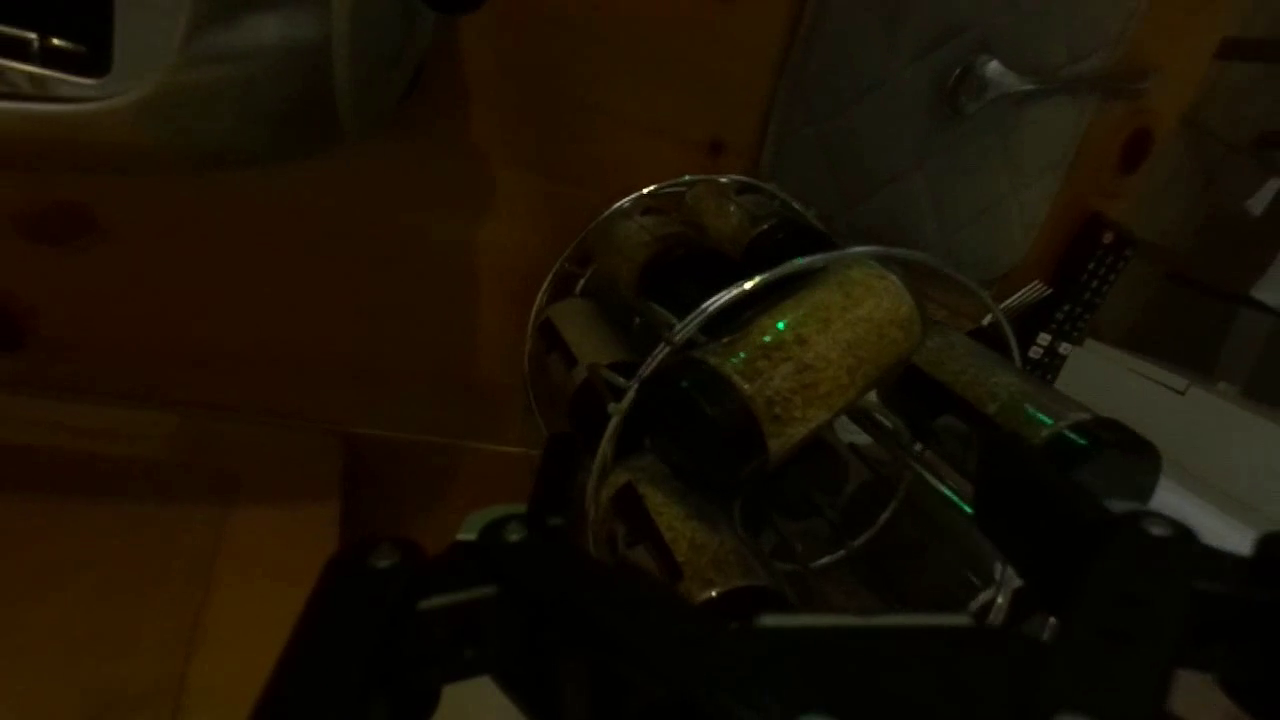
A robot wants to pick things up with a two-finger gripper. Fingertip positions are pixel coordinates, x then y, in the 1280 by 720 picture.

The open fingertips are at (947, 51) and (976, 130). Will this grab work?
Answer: Yes

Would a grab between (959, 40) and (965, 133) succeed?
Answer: Yes

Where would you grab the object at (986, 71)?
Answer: [[972, 34], [982, 124]]

